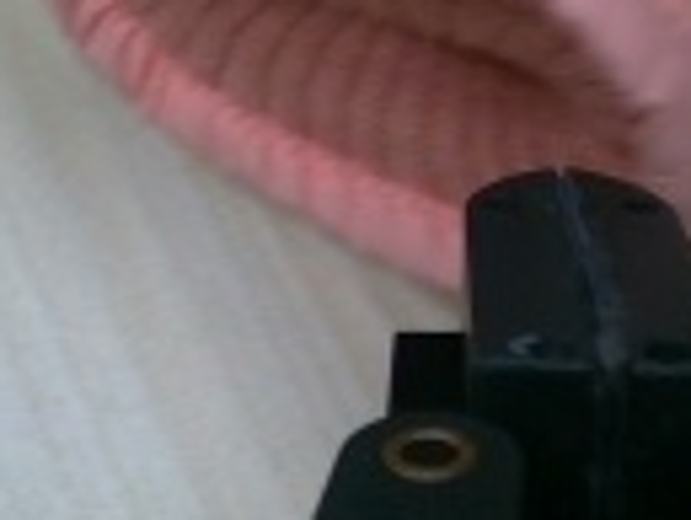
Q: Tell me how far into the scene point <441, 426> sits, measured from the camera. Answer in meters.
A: approx. 0.072 meters
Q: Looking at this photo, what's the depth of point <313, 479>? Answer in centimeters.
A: approx. 13.9 centimeters
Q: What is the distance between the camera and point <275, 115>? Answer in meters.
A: approx. 0.133 meters
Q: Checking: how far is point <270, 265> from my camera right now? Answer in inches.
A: approx. 5.9 inches
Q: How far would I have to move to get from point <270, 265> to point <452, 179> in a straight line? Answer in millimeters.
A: approx. 39 millimeters
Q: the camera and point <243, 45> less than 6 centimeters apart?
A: no
